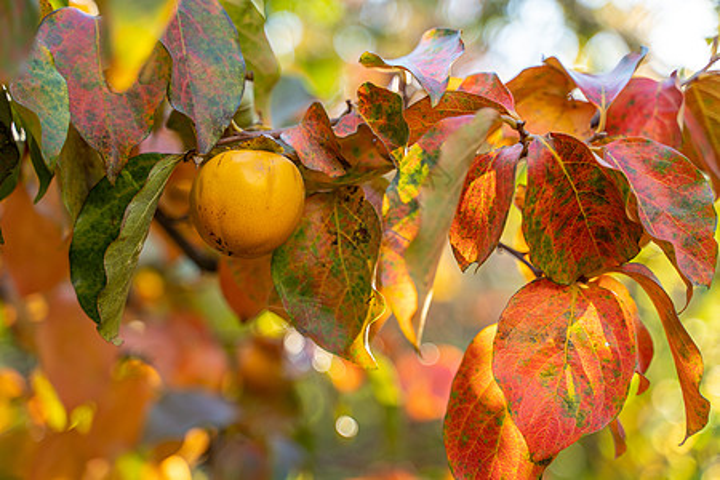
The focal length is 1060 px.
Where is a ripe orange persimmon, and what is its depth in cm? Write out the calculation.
Location: (247, 202)
Endpoints: (191, 218), (303, 186)
Span in the image = √((303 − 191)² + (218 − 186)²) = 116 px
Actual span ≈ 6.8 cm
Depth = focal length × actual span ÷ span in the image = 1060 × 6.8 ÷ 116 = 62.1 cm
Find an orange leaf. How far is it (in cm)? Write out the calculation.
Location: (564, 362)
Endpoints: (551, 458), (572, 285)
Span in the image = √((572 − 551)² + (458 − 285)²) = 174 px
Actual span ≈ 9.9 cm
Depth = focal length × actual span ÷ span in the image = 1060 × 9.9 ÷ 174 = 60.3 cm
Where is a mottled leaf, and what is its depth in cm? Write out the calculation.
Location: (424, 215)
Endpoints: (400, 328), (455, 117)
Span in the image = √((455 − 400)² + (328 − 117)²) = 218 px
Actual span ≈ 11.2 cm
Depth = focal length × actual span ÷ span in the image = 1060 × 11.2 ÷ 218 = 54.5 cm
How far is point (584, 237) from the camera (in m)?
0.624
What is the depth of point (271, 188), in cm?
61.5
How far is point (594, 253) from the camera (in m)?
0.625
